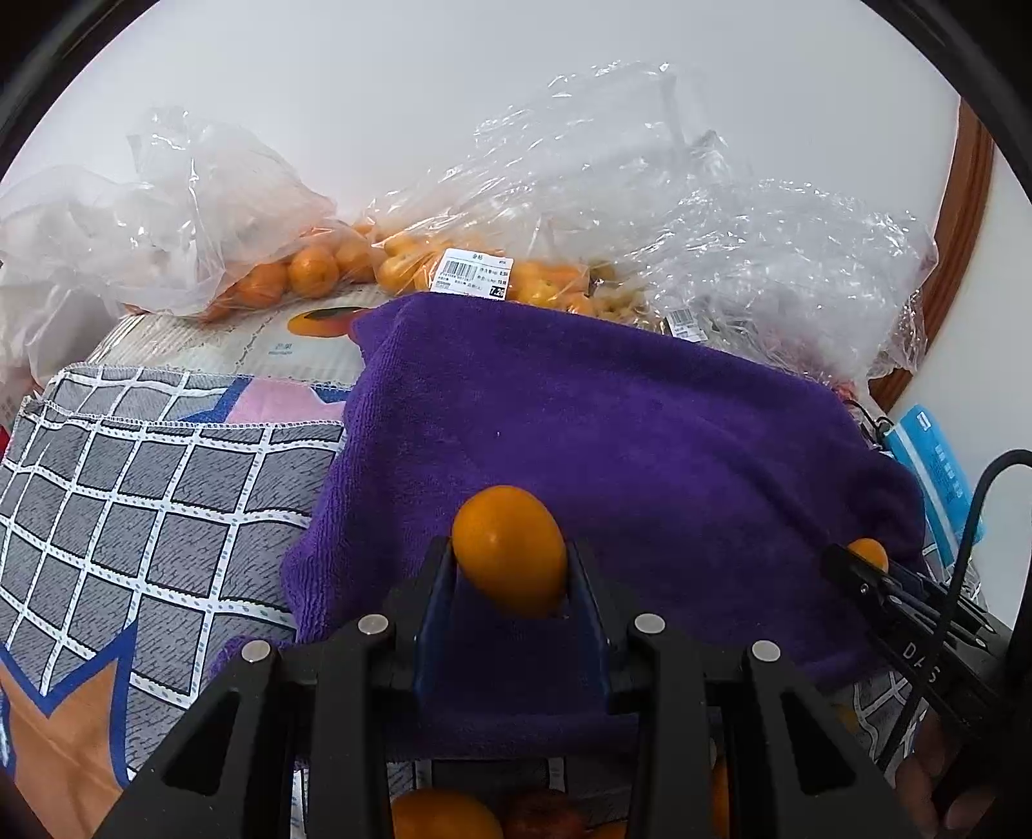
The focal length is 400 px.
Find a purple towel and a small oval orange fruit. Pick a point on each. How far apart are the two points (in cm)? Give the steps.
Purple towel: pixel (707, 473), depth ≈ 19.8 cm
Small oval orange fruit: pixel (507, 540), depth ≈ 10.3 cm
Gap in the image plane ≈ 10.9 cm
Depth gap = 19.8 − 10.3 = 9.5 cm
Total distance = √(gap in the image plane² + depth gap²) = √(10.9² + 9.5²) = 14.5 cm
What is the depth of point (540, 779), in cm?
9.3
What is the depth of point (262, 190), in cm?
16.4
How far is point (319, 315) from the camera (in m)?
0.238
